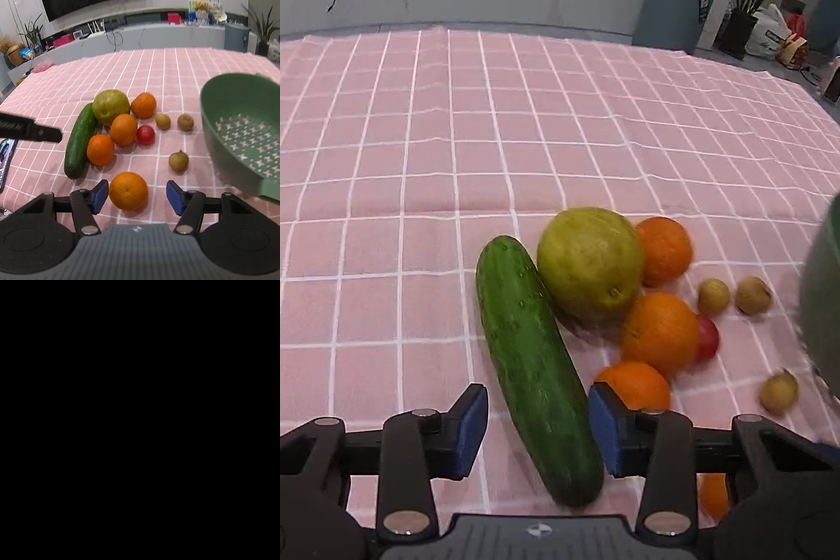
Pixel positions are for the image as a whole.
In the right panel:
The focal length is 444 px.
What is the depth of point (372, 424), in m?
0.204
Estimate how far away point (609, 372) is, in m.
0.204
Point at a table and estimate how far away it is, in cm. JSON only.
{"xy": [299, 158], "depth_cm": 31.2}
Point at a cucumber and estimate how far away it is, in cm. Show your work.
Position in the image: (536, 365)
Edges: (499, 387), (572, 360)
Apparent size = √((572 − 499)² + (387 − 360)²) = 78 px
Real size ≈ 3.6 cm
Depth = focal length × real size / apparent size = 444 × 3.6 / 78 = 20.5 cm
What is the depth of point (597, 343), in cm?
25.4
